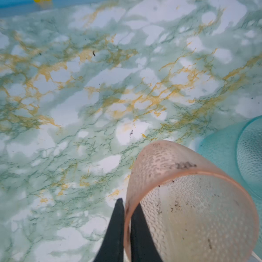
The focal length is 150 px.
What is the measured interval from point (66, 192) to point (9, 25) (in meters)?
0.321

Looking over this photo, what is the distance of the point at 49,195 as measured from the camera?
25.4cm

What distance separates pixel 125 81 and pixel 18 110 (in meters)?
0.203

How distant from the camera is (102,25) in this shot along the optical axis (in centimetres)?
27.5

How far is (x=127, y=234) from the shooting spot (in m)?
0.077

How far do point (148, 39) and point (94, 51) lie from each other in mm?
104

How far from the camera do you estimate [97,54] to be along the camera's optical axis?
27.1cm

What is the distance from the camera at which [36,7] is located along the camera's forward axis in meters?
0.287

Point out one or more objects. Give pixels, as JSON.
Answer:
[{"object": "short pink glass", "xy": [192, 204]}]

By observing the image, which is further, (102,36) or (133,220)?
(102,36)

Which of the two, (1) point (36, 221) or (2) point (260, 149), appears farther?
(1) point (36, 221)

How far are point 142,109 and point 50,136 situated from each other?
169mm

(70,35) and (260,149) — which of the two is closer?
(260,149)

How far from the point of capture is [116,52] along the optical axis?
10.69 inches

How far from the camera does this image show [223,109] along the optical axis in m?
0.265

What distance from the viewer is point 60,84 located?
0.876 feet

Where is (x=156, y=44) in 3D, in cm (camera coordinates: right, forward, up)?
(4.8, 27.3, 15.4)

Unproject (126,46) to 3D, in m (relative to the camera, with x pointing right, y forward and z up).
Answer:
(-0.008, 0.272, 0.150)
